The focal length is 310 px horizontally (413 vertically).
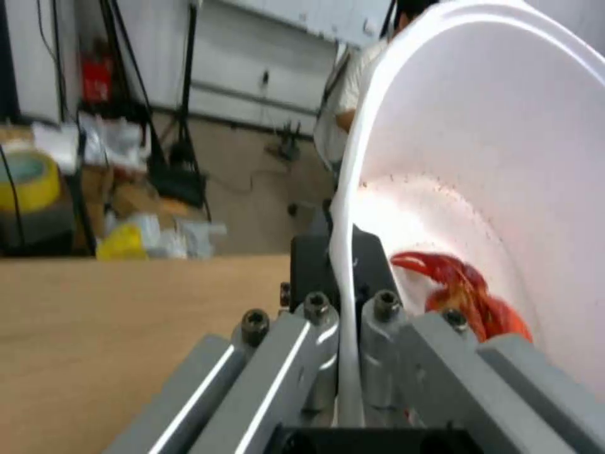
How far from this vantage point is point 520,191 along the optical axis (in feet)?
0.706

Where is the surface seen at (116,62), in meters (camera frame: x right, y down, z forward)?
(-1.274, -0.856, 2.073)

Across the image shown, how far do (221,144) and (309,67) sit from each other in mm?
1010

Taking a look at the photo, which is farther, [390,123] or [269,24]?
[269,24]

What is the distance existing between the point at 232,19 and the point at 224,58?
25.1 centimetres

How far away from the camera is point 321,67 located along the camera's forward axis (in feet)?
9.670

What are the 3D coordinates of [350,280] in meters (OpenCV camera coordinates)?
(0.017, 0.014, 0.109)

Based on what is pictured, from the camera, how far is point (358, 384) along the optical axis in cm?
10.1

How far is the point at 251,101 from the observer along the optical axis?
2831 mm

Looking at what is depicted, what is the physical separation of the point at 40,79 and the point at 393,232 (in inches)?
61.89

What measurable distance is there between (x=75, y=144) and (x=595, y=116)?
1.188 m

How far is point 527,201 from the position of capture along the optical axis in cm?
21.5

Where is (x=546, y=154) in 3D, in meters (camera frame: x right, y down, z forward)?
(0.163, -0.038, 0.202)

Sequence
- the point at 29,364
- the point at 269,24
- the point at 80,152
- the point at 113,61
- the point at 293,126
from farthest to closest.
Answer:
the point at 293,126 > the point at 269,24 > the point at 113,61 > the point at 80,152 > the point at 29,364

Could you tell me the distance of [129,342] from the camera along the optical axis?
463 millimetres

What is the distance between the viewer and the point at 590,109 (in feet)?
0.598

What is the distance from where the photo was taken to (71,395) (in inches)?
15.49

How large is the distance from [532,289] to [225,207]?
2.045 meters

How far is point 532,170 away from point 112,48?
2.449m

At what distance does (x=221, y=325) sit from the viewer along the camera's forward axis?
0.539 meters

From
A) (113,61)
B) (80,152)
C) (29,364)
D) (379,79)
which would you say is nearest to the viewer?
(379,79)

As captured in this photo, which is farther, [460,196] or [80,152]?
[80,152]

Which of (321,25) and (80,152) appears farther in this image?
(321,25)
